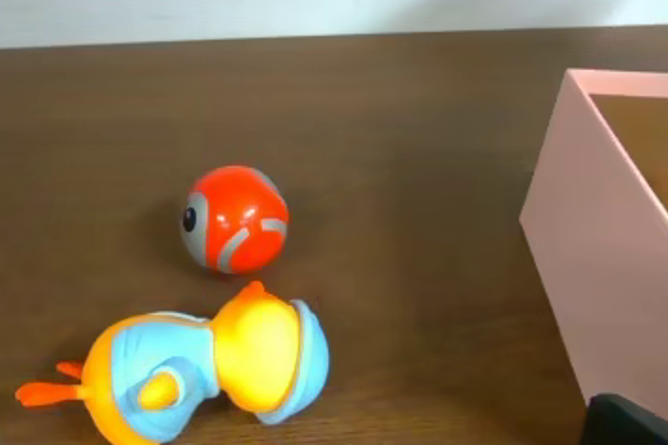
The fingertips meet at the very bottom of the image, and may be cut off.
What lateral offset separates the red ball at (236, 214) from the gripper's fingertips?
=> 2.9 centimeters left.
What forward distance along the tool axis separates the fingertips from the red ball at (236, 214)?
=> 20.8 centimeters.
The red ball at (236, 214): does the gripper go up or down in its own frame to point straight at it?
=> Down.
